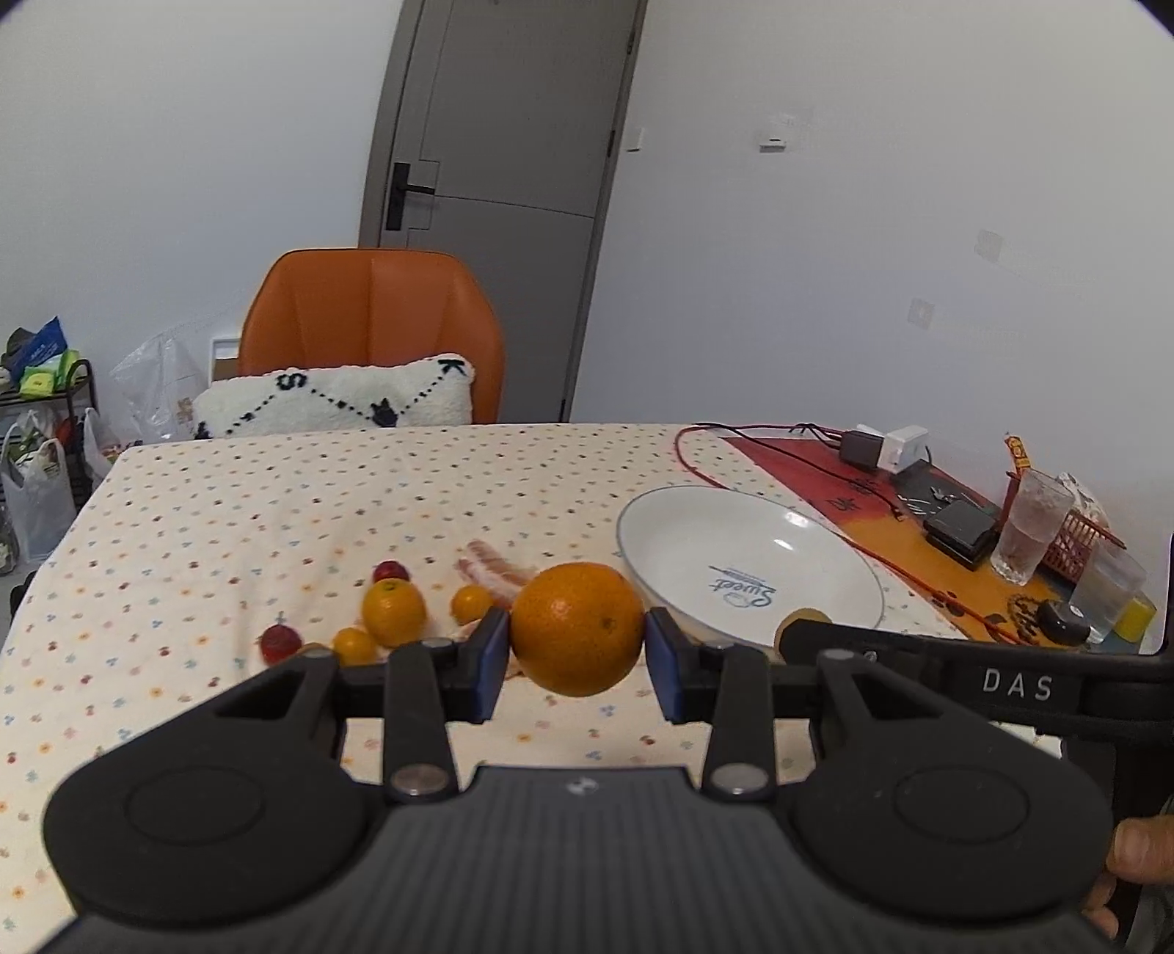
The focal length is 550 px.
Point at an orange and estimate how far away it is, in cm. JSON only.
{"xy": [577, 621], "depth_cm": 13.8}
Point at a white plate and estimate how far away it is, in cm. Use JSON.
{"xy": [735, 561], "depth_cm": 43.5}
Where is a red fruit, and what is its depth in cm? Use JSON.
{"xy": [279, 641], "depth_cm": 25.4}
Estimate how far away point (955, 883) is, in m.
0.034
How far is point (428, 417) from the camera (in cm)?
88.4
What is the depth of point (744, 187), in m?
1.258
